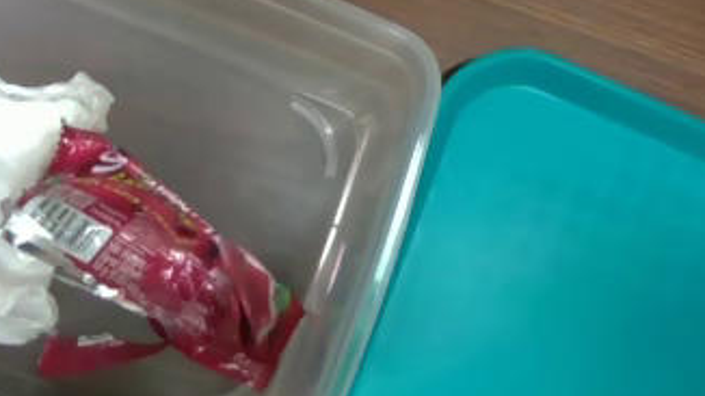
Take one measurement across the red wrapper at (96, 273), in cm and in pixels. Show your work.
Actual size ≈ 10.5 cm
Endpoints: (16, 208), (223, 375)
Apparent size = √((223 - 16)² + (375 - 208)²) = 266 px
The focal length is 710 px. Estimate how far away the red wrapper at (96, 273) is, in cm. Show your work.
Depth = focal length × actual size / apparent size = 710 × 10.5 / 266 = 28.0 cm
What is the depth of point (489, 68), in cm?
33.4
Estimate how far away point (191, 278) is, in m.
0.267
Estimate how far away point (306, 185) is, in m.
0.329
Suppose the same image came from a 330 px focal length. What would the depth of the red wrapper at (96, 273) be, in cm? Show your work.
Depth = focal length × actual size / apparent size = 330 × 10.5 / 266 = 13.0 cm
